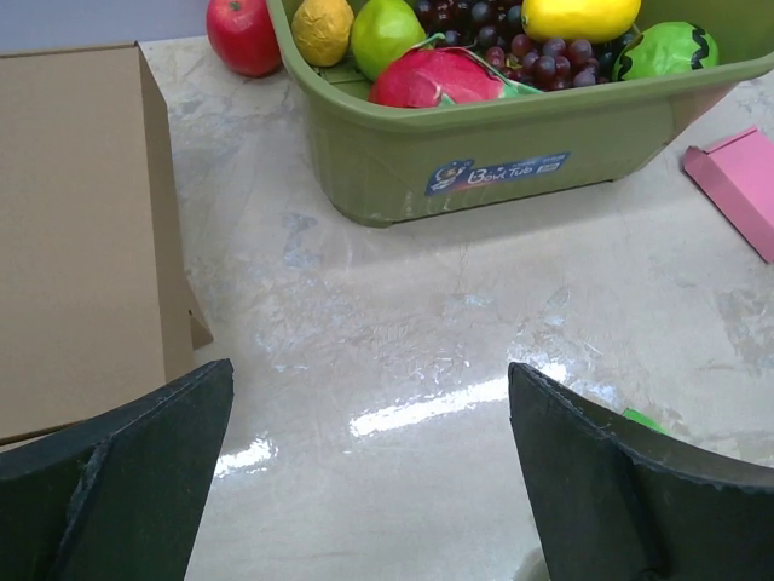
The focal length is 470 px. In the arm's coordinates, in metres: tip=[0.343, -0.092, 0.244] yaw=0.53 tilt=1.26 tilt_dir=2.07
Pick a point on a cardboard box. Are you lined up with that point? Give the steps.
Cardboard box: at (103, 323)
Where the gripper would land, going straight down: (357, 450)
Gap right in the picture ≈ -0.138 m
Gap up in the picture ≈ 0.050 m
Picture right, in the arm's axes = (cos(yaw), sin(yaw)) = (cos(0.53), sin(0.53)) = (0.863, 0.506)
Picture up, in the arm's axes = (-sin(yaw), cos(yaw)) = (-0.506, 0.863)
Move = gap right × picture right + gap up × picture up = -0.138 × (0.863, 0.506) + 0.050 × (-0.506, 0.863) = (-0.144, -0.027) m
Goal = tip + move = (0.343, -0.092) + (-0.144, -0.027) = (0.199, -0.119) m
Distance to move = √((-0.144)² + (-0.027)²) = 0.147 m
Lined up (within 0.02 m)? 0.147 ≥ 0.02, so no
